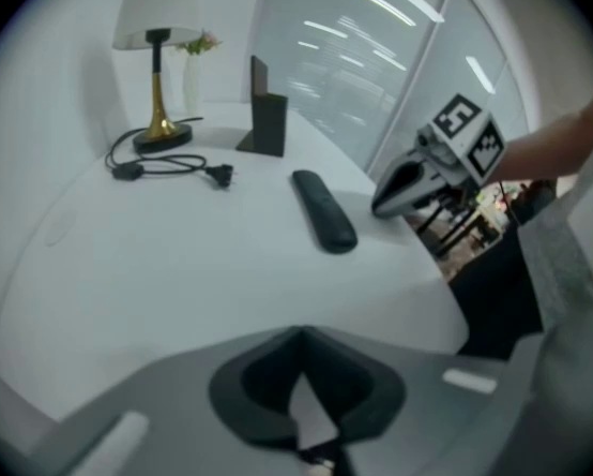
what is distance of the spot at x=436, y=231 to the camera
75.2 in.
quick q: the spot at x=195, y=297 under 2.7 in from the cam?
No.
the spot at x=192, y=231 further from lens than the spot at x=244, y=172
No.
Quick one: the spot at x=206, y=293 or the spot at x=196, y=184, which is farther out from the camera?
The spot at x=196, y=184.
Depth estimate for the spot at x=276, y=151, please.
11.1 in.
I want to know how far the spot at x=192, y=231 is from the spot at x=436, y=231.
109.5 in.
